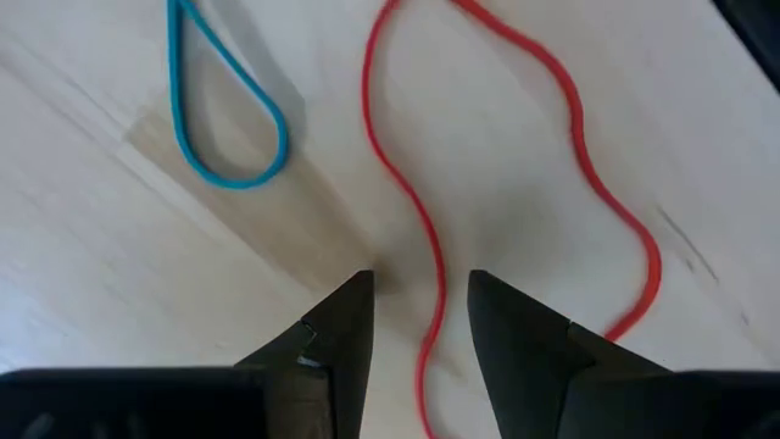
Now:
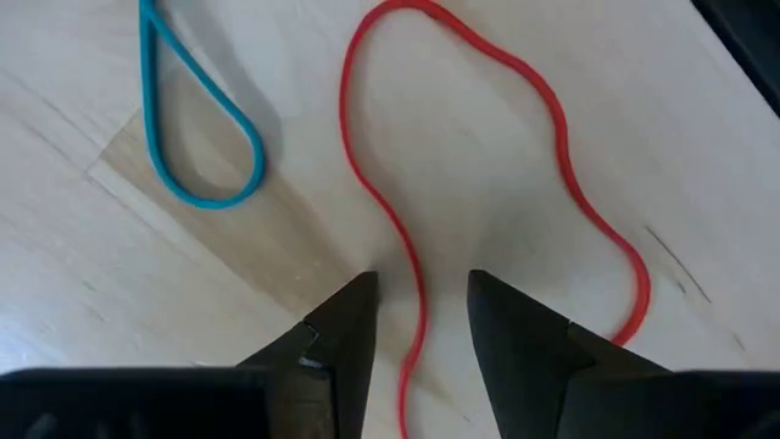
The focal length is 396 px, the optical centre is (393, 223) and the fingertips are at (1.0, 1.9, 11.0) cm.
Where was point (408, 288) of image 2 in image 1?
[426, 271]
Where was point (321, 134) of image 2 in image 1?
[343, 118]
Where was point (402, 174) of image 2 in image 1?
[423, 157]
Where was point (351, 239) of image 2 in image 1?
[371, 220]
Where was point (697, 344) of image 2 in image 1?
[705, 322]
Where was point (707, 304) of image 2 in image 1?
[714, 281]
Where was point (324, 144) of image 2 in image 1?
[347, 126]
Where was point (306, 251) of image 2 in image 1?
[326, 232]
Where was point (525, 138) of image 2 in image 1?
[543, 122]
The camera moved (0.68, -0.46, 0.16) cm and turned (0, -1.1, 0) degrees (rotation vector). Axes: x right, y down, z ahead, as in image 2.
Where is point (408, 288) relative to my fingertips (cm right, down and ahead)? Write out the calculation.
Same point in image 1: (426, 271)
Lens distortion: small
Without the rotation = (426, 271) rotated by (0, 1.1, 0) degrees = (434, 271)
Disparity in x = 434 - 408 = 26 px
Pixels from centre = 434 - 393 = 41 px
Depth = (focal length · move right - pixels from centre · move ahead) / disparity = (396 · 0.68 - 41 · 0.16) / 26 = (269.28 - 6.56) / 26 = 262.72 / 26 = 10.1 cm
Right of the camera = (x - centre x) · depth / focal length = (408 - 393) · 10.1 / 396 = 0.4 cm
Down from the camera = (y - centre y) · depth / focal length = (288 - 223) · 10.1 / 396 = 1.7 cm
From the fingertips = (right, down, depth) - fingertips = (0.4, 1.7, 10.1) - (1.0, 1.9, 11.0) = (-0.6, -0.2, -0.9) cm
Between the fingers? yes
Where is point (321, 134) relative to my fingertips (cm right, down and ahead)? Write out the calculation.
Same point in image 1: (343, 118)
Lens distortion: small
Without the rotation = (343, 118) rotated by (0, 1.1, 0) degrees = (351, 118)
Disparity in x = 351 - 321 = 30 px
Pixels from centre = 351 - 393 = -42 px
Depth = (focal length · move right - pixels from centre · move ahead) / disparity = (396 · 0.68 - (-42) · 0.16) / 30 = (269.28 - (-6.72)) / 30 = 276 / 30 = 9.2 cm
Right of the camera = (x - centre x) · depth / focal length = (321 - 393) · 9.2 / 396 = -1.7 cm
Down from the camera = (y - centre y) · depth / focal length = (134 - 223) · 9.2 / 396 = -2.1 cm
From the fingertips = (right, down, depth) - fingertips = (-1.7, -2.1, 9.2) - (1.0, 1.9, 11.0) = (-2.7, -4.0, -1.8) cm
Between the fingers? no
